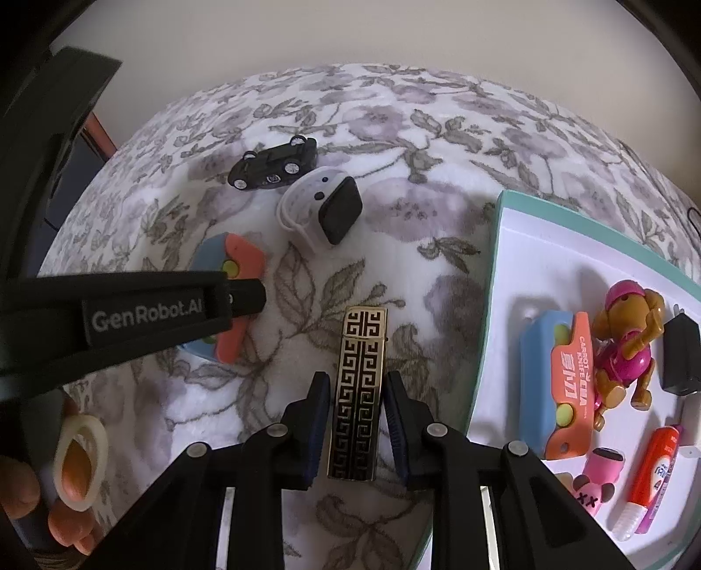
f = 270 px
The depth offset of the spot at pixel (442, 107) relative to the spot at pixel (314, 386) is 10.2 cm.
From the look of it, the spot at pixel (391, 237) is 15.3 cm from the camera.
For the spot at pixel (335, 272) versus the spot at pixel (544, 368), closer to the camera is the spot at pixel (544, 368).
Along the camera's viewing axis, the spot at pixel (245, 496) is 4.7 cm out.
In camera coordinates, the spot at pixel (383, 331) has a depth of 11.9 cm.
The spot at pixel (391, 237) and the spot at pixel (314, 386) sit about 9.5 cm from each other.
